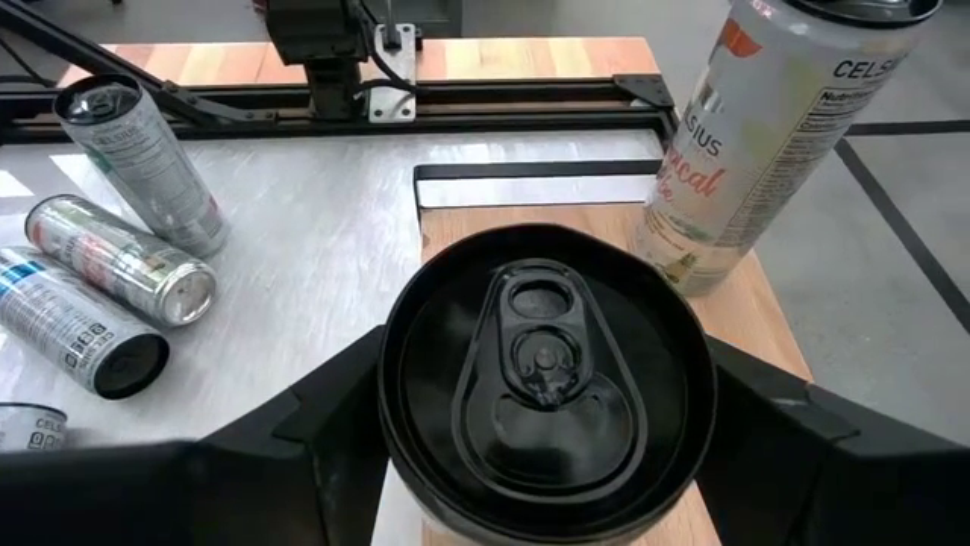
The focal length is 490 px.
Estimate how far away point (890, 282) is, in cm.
142.0
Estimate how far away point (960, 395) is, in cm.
123.7
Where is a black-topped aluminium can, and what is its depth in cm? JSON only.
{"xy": [109, 114], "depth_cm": 33.0}
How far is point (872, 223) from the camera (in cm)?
155.5
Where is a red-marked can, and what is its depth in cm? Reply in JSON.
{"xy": [807, 55], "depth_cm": 15.8}
